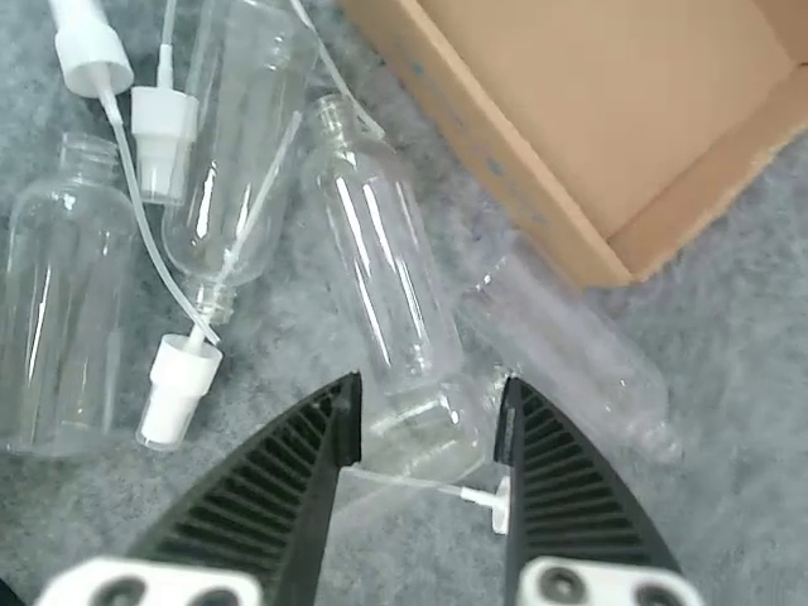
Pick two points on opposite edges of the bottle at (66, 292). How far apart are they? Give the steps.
True span ≈ 12.1 cm
Opposite edges: (48, 454), (84, 136)
Apparent span = √((84 - 48)² + (454 - 136)²) = 320 px
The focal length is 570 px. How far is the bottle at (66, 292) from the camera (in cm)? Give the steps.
Distance from the camera = focal length · true span / apparent span = 570 · 12.1 / 320 = 21.6 cm
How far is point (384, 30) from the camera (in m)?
0.219
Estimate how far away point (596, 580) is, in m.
0.075
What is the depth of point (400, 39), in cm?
21.2
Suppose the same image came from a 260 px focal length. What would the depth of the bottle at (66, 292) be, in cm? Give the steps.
Distance from the camera = focal length · true span / apparent span = 260 · 12.1 / 320 = 9.8 cm
